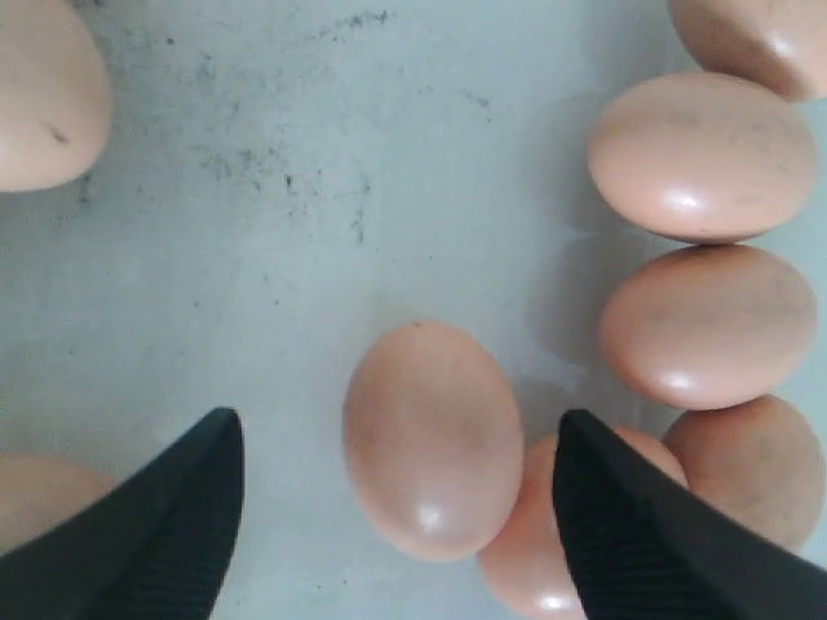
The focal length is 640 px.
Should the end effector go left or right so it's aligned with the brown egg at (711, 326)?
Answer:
right
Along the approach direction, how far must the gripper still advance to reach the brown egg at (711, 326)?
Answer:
approximately 4.2cm
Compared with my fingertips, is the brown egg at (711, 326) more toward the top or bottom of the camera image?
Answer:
top
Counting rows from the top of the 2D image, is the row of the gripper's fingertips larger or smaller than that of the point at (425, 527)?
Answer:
smaller
